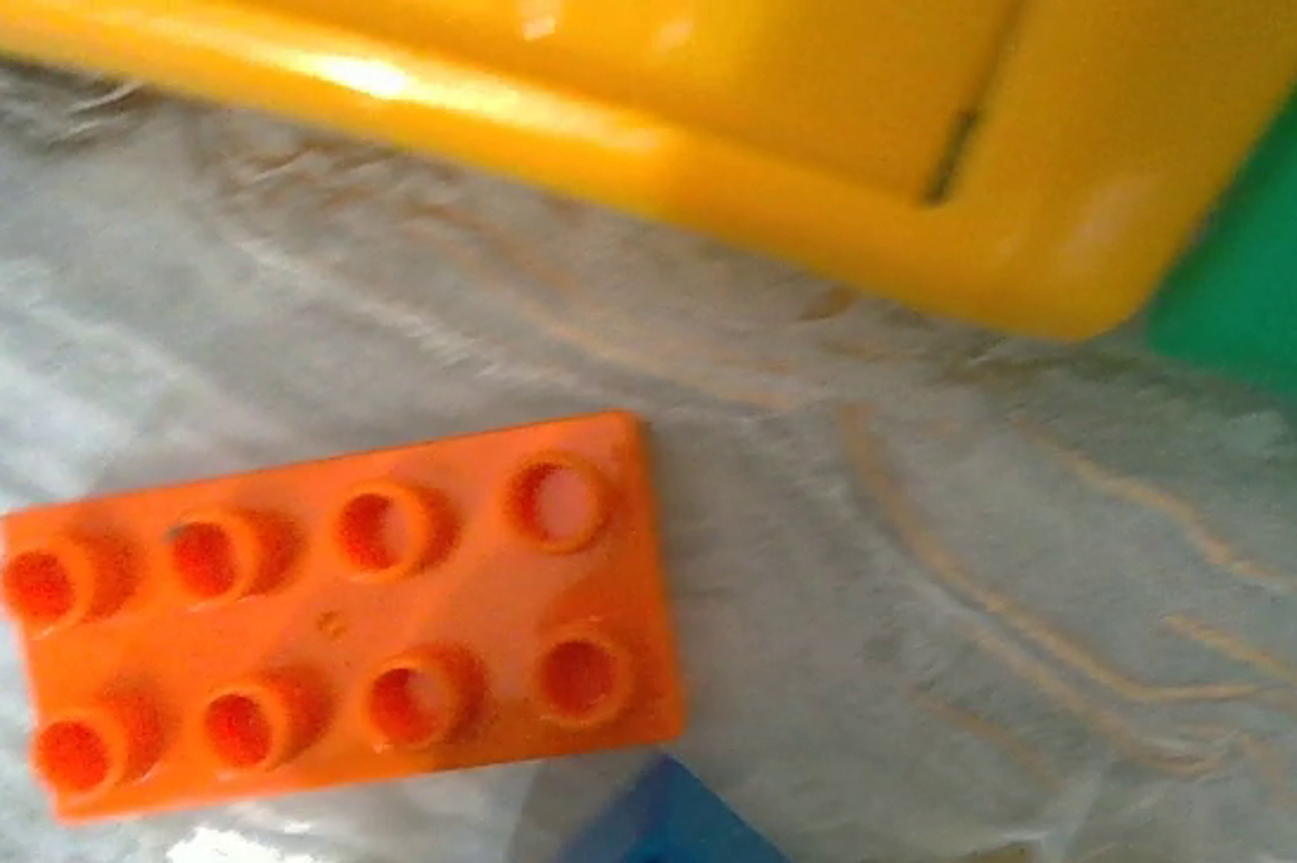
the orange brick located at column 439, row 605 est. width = 1.2 in
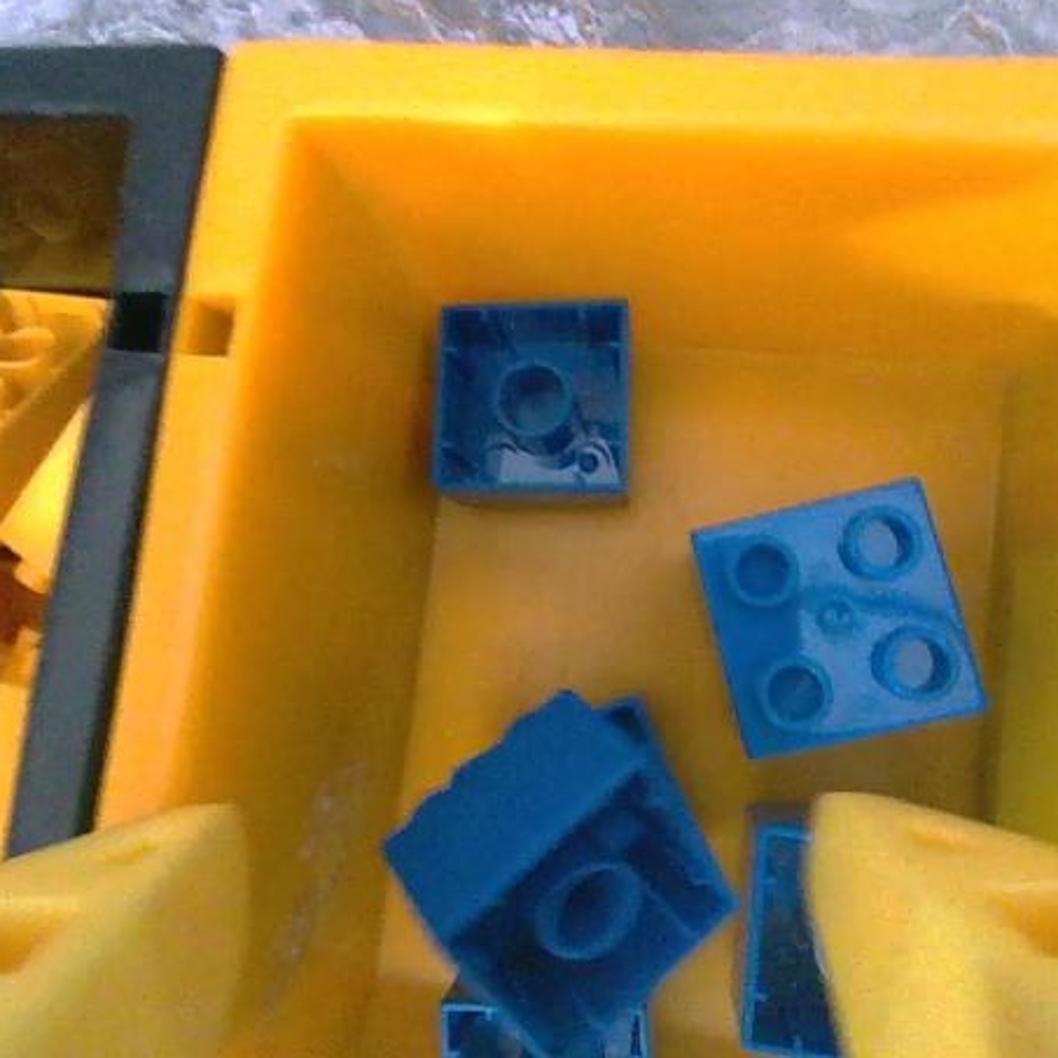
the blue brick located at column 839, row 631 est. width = 1.2 in
